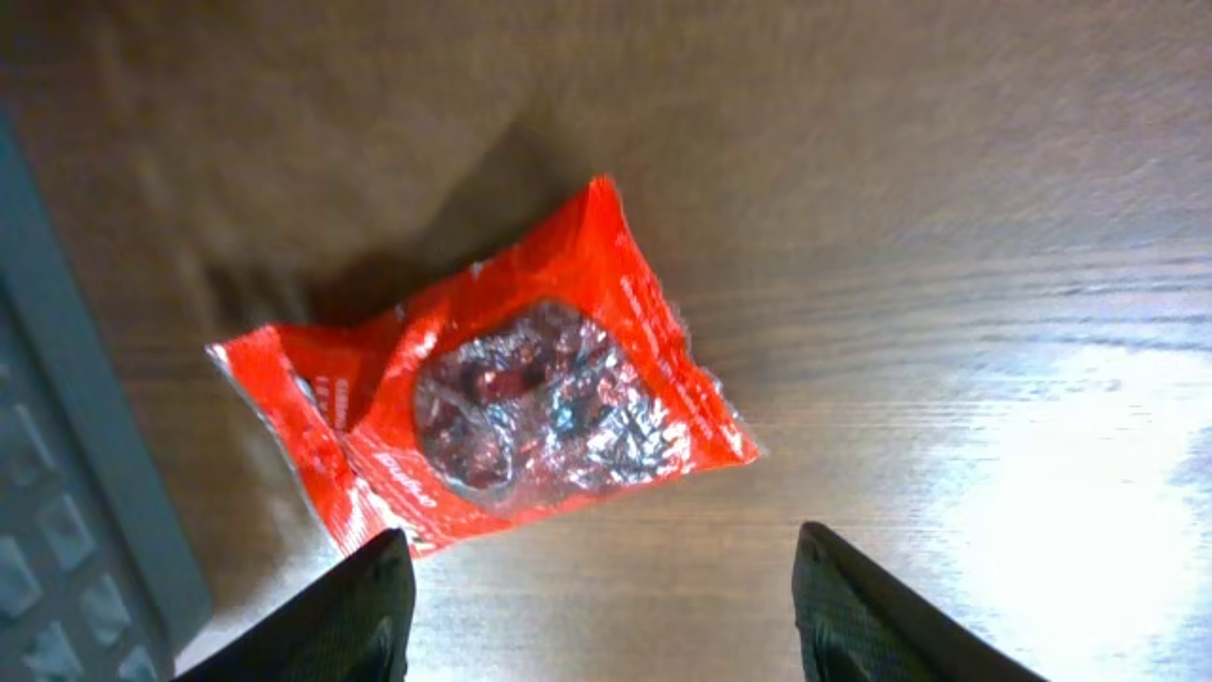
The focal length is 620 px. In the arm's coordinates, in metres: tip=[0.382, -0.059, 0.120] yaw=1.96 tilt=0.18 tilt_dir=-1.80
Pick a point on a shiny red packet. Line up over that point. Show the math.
Shiny red packet: pixel (516, 400)
Going straight down, the gripper lands at: (652, 342)
Offset right in the image: about -0.042 m
Offset up in the image: about -0.021 m
Image right, in the arm's axes = (cos(yaw), sin(yaw)) = (cos(1.96), sin(1.96)) = (-0.379, 0.925)
Image up, in the arm's axes = (-sin(yaw), cos(yaw)) = (-0.925, -0.379)
Move = offset right * image right + offset up * image up = -0.042 * (-0.379, 0.925) + (-0.021) * (-0.925, -0.379) = (0.035, -0.031) m
New position = tip + move = (0.382, -0.059) + (0.035, -0.031) = (0.417, -0.090) m
Length of the move = sqrt(0.035^2 + (-0.031)^2) = 0.047 m
Already lined up (within 0.02 m)? 0.047 >= 0.02, so no
